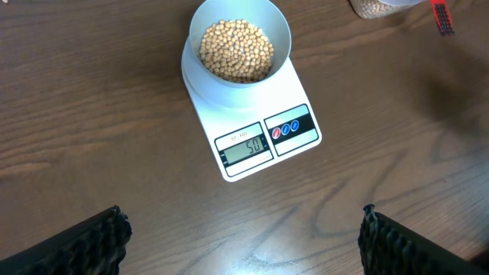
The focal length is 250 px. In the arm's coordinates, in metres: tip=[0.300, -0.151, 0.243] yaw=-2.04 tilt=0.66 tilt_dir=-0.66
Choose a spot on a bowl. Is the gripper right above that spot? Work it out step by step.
Bowl: at (260, 12)
Where the gripper would land: (218, 196)
Offset right in the image: about 0.043 m
Offset up in the image: about 0.228 m
Image right, in the arm's axes = (cos(yaw), sin(yaw)) = (cos(-2.04), sin(-2.04)) = (-0.452, -0.892)
Image up, in the arm's axes = (-sin(yaw), cos(yaw)) = (0.892, -0.452)
Move = offset right * image right + offset up * image up = 0.043 * (-0.452, -0.892) + 0.228 * (0.892, -0.452) = (0.184, -0.141) m
Target = tip + move = (0.300, -0.151) + (0.184, -0.141) = (0.484, -0.292) m
Length of the move = sqrt(0.184^2 + (-0.141)^2) = 0.232 m
Lined up (within 0.02 m)? 0.232 >= 0.02, so no
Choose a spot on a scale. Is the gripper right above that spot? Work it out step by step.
Scale: at (257, 118)
Where the gripper would land: (218, 196)
Offset right in the image: about 0.049 m
Offset up in the image: about 0.105 m
Image right, in the arm's axes = (cos(yaw), sin(yaw)) = (cos(-2.04), sin(-2.04)) = (-0.452, -0.892)
Image up, in the arm's axes = (-sin(yaw), cos(yaw)) = (0.892, -0.452)
Move = offset right * image right + offset up * image up = 0.049 * (-0.452, -0.892) + 0.105 * (0.892, -0.452) = (0.072, -0.091) m
Target = tip + move = (0.300, -0.151) + (0.072, -0.091) = (0.372, -0.242) m
Length of the move = sqrt(0.072^2 + (-0.091)^2) = 0.116 m
Lined up (within 0.02 m)? 0.116 >= 0.02, so no
